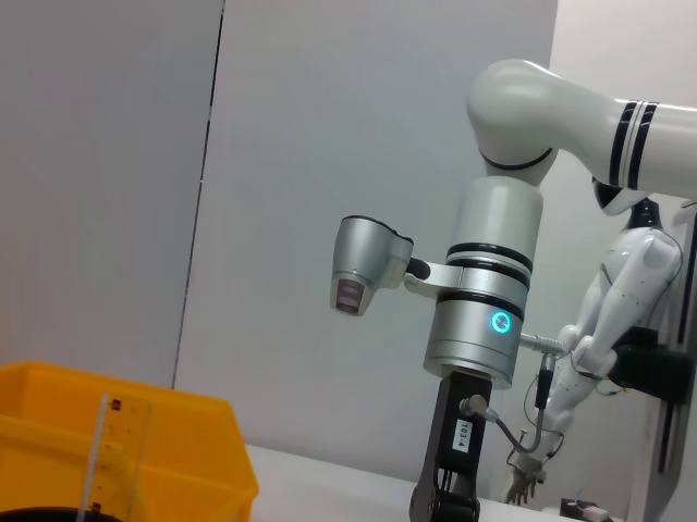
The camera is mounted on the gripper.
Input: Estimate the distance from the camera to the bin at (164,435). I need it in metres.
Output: I'd estimate 0.510 metres.
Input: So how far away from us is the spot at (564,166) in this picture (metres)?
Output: Roughly 2.467 metres from the viewpoint.
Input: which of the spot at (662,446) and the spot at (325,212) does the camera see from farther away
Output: The spot at (662,446) is farther.
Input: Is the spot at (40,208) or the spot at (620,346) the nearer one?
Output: It's the spot at (40,208).
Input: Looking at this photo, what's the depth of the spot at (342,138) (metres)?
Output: Looks like 0.798 metres.
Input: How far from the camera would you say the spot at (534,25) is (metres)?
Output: Looks like 0.757 metres.
